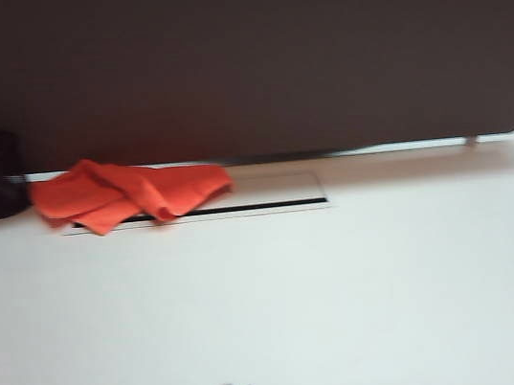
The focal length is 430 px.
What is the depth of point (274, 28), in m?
0.61
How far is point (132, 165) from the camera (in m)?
0.71
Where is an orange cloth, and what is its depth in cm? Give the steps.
Position in the image: (95, 195)
Edge pixels: (29, 194), (202, 201)
Size in the image = √((202 - 29)² + (201 - 194)²) = 173 px
Physical size ≈ 25.5 cm
Distance = focal length · physical size / size in the image = 430 · 25.5 / 173 = 63.4 cm
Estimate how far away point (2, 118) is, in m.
0.62
